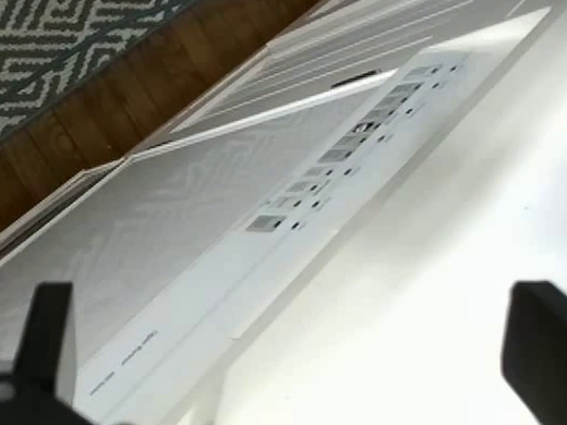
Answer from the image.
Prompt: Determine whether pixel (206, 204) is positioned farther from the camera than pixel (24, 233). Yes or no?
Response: no

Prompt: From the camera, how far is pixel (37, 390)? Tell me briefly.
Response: Approximately 11.2 centimetres.

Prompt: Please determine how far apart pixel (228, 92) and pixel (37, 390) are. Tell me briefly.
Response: Roughly 114.0 centimetres.

